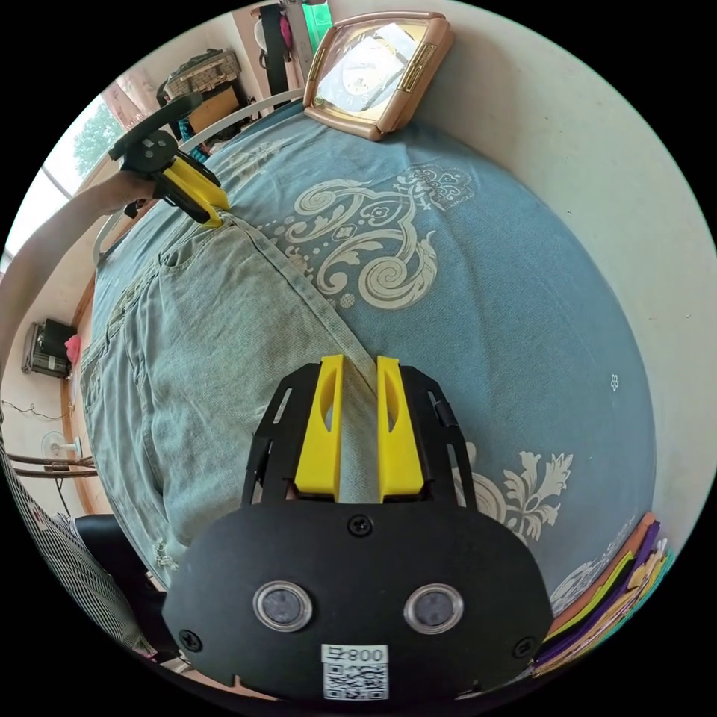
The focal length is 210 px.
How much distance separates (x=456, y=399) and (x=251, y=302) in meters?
0.238

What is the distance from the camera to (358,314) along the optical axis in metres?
0.209

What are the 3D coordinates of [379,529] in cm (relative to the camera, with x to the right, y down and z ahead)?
(0.5, 4.3, 4.4)

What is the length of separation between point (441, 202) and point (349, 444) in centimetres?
32.3

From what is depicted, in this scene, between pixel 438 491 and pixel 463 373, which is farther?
pixel 463 373

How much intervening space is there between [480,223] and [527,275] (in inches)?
3.60

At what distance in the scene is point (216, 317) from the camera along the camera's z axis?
0.696 ft

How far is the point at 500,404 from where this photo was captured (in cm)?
18.0

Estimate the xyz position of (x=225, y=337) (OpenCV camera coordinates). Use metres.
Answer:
(-0.154, -0.030, 0.208)

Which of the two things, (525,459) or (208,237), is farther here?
(208,237)

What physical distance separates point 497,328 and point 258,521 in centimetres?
24.1

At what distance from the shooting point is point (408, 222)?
22.3cm

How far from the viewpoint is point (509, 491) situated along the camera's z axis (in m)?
0.163

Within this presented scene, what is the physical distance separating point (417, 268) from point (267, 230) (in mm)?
215

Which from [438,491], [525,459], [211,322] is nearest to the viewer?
[438,491]

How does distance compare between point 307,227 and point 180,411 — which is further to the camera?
point 307,227

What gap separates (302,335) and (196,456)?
192 millimetres

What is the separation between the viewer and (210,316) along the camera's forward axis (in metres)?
0.213

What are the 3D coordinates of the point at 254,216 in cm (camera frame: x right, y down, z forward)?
(-16.7, -22.9, 25.4)

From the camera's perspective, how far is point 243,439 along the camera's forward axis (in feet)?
0.640

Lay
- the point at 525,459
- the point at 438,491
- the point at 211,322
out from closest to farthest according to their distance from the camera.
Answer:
the point at 438,491, the point at 525,459, the point at 211,322

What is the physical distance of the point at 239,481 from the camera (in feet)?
0.603

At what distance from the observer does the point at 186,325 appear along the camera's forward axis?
0.213m
